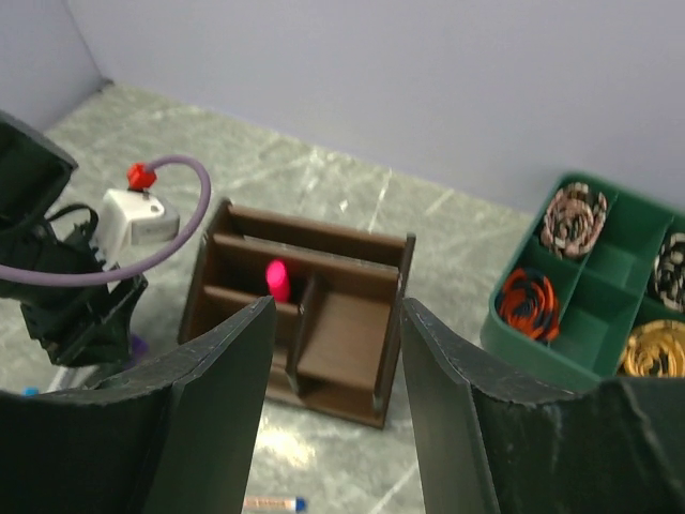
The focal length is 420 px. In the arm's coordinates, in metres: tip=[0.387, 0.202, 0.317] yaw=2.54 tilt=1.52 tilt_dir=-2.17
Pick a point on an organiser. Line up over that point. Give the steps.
Organiser: at (322, 343)
Spot straight below the gripper: (357, 468)
Gap right in the image ≈ -0.027 m
Gap up in the image ≈ 0.084 m
Image right, in the arm's axes = (cos(yaw), sin(yaw)) = (cos(2.54), sin(2.54)) = (-0.824, 0.566)
Image up, in the arm's axes = (-sin(yaw), cos(yaw)) = (-0.566, -0.824)
Move = gap right × image right + gap up × image up = -0.027 × (-0.824, 0.566) + 0.084 × (-0.566, -0.824) = (-0.025, -0.084) m
Goal = tip + move = (0.387, 0.202) + (-0.025, -0.084) = (0.362, 0.118) m
Length of the move = √((-0.025)² + (-0.084)²) = 0.088 m
Lined up before the move (within 0.02 m)? 0.088 ≥ 0.02, so no
